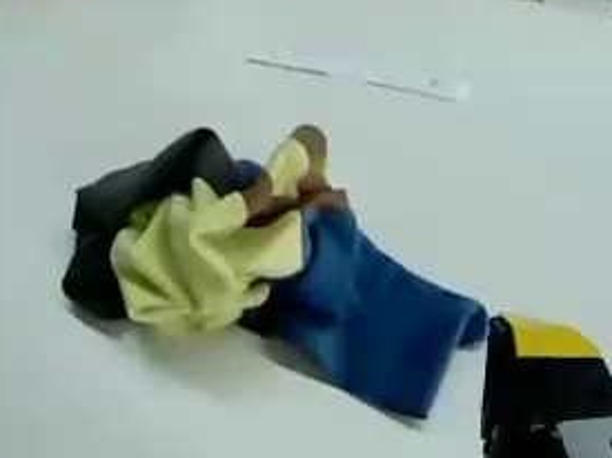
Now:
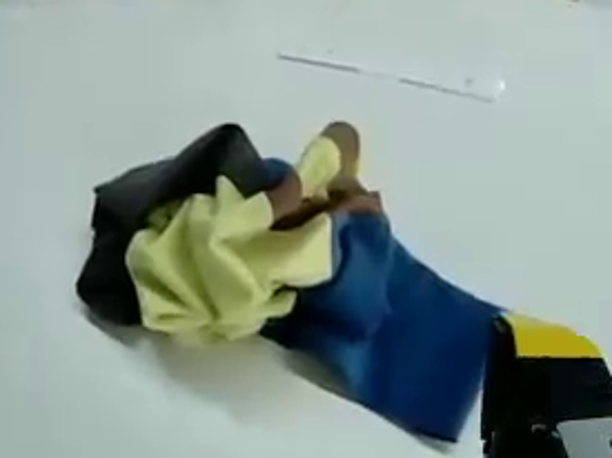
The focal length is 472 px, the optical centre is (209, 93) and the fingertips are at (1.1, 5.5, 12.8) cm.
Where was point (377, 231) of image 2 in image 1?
[344, 226]
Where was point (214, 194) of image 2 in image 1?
[191, 194]
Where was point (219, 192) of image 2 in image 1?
[195, 192]
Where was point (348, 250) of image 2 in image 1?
[317, 244]
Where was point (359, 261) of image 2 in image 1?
[328, 254]
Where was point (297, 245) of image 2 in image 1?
[270, 240]
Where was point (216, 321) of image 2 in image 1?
[197, 311]
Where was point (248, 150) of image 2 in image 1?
[221, 152]
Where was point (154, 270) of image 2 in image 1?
[138, 266]
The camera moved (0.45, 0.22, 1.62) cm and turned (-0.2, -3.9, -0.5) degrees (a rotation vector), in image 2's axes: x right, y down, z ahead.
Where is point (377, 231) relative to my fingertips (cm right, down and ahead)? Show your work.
In image 1: (344, 226)
Lens distortion: too large to triangulate
Estimated depth ≈ 24.5 cm
Right of the camera ≈ 9.4 cm
Down from the camera ≈ 7.7 cm
Offset = (right, down, depth) - fingertips = (9.4, 7.7, 24.5) - (1.1, 5.5, 12.8) = (8.3, 2.2, 11.7) cm
Between the fingers? no
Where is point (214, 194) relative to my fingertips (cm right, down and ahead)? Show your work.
In image 1: (191, 194)
Lens distortion: small
With the camera's turn undone = (191, 194) rotated by (0.2, 3.9, 0.5) degrees = (222, 192)
Shift in x = 222 - 214 = 8 px, too small to triangulate
Estimated depth ≈ 26.5 cm
Right of the camera = (x - centre x) × depth / focal length = (214 - 209) × 26.5 / 472 = 0.3 cm
Down from the camera = (y - centre y) × depth / focal length = (194 - 93) × 26.5 / 472 = 5.7 cm
Offset = (right, down, depth) - fingertips = (0.3, 5.7, 26.5) - (1.1, 5.5, 12.8) = (-0.8, 0.2, 13.7) cm
Between the fingers? no
